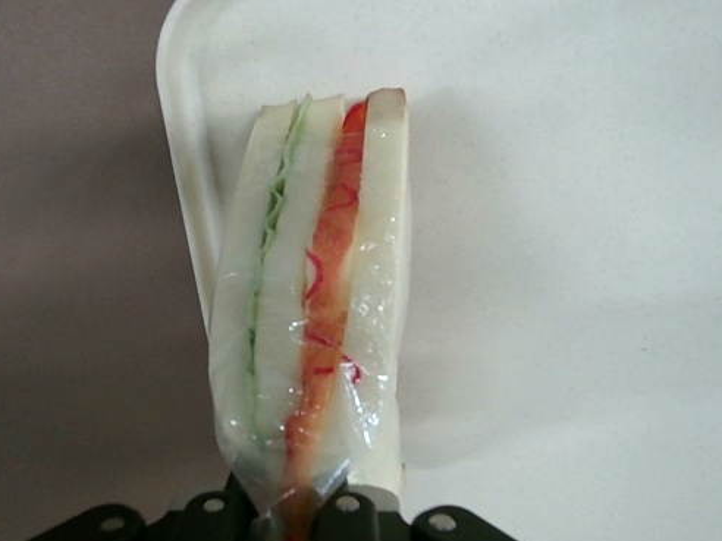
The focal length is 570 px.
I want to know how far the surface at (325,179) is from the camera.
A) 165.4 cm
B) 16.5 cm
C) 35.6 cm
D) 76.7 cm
B)
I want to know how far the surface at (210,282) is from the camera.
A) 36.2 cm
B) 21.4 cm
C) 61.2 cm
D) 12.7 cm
B)
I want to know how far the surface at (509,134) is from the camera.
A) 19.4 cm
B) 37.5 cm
A)
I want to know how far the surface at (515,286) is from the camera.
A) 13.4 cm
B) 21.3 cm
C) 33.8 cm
B)
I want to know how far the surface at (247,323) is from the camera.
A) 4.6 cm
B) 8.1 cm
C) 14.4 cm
C)
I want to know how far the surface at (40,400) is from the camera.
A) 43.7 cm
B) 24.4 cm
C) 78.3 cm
B)
